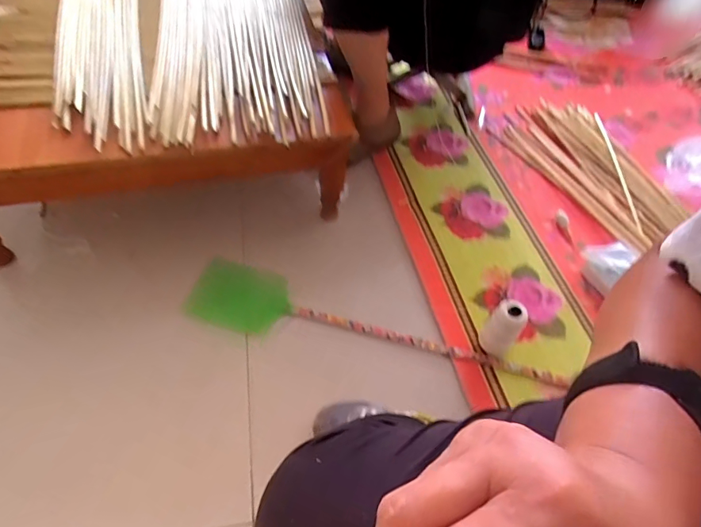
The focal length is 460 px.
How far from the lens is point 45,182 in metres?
0.712

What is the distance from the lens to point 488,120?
122.6 centimetres

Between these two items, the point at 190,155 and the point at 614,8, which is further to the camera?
the point at 614,8

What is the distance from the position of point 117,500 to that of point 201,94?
2.109 feet

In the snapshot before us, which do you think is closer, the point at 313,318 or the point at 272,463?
the point at 272,463

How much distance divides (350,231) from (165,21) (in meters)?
0.602

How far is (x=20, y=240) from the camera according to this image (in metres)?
0.878

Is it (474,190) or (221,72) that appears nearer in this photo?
(221,72)

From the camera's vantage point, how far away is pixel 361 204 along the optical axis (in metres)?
1.121

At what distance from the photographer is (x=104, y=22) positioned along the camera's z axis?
2.941ft

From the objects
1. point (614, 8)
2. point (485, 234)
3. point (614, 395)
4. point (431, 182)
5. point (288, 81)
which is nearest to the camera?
point (614, 395)

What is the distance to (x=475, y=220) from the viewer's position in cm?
101.3

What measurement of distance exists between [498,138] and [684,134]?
1.975 ft

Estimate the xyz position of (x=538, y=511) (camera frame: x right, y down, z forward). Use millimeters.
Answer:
(54, 72, 133)

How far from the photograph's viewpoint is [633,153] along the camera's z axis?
4.016ft

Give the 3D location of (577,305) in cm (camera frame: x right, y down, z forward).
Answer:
(44.4, 8.3, 89.7)

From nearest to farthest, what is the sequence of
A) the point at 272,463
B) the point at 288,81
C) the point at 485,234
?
the point at 272,463, the point at 288,81, the point at 485,234

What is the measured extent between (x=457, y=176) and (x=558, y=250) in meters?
0.281

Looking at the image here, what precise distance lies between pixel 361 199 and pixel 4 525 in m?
0.863

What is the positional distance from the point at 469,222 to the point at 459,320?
26.0 centimetres

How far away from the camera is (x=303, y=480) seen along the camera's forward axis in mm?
273

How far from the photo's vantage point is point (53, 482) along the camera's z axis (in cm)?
65.4

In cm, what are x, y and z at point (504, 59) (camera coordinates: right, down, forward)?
(45.9, -60.5, 136.6)
